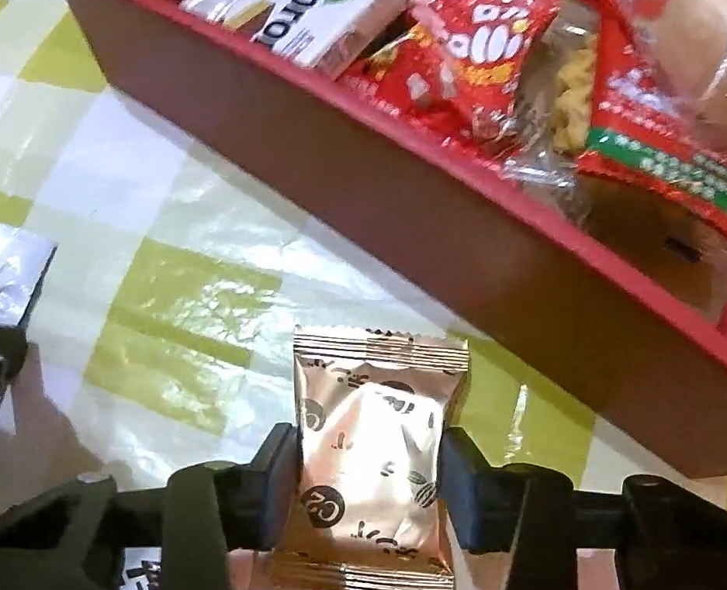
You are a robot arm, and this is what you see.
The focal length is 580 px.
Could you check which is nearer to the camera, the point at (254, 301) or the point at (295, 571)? The point at (295, 571)
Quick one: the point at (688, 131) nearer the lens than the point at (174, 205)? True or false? True
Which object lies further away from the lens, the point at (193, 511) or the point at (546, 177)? The point at (546, 177)
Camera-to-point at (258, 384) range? Roughly 7.0 inches
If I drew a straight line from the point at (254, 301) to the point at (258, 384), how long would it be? Roughly 1.1 inches
